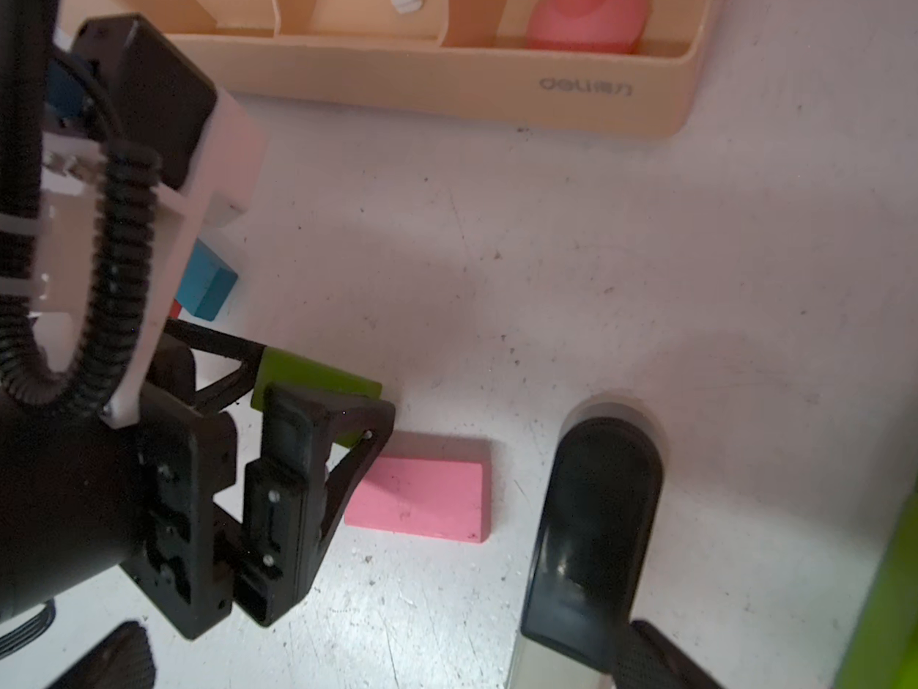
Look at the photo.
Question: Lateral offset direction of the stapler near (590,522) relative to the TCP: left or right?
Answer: right

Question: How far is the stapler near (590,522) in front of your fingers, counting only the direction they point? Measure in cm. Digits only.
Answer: 4.0

